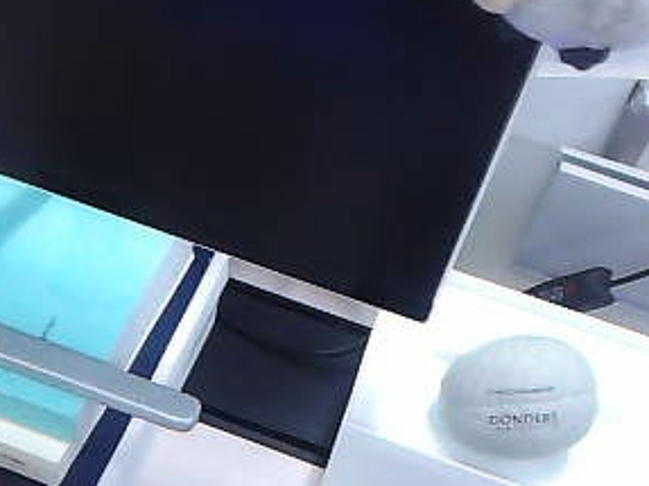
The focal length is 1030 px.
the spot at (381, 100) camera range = 38 cm.
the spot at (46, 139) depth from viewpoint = 45 cm.
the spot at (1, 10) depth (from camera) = 41 cm.
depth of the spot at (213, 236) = 46 cm.
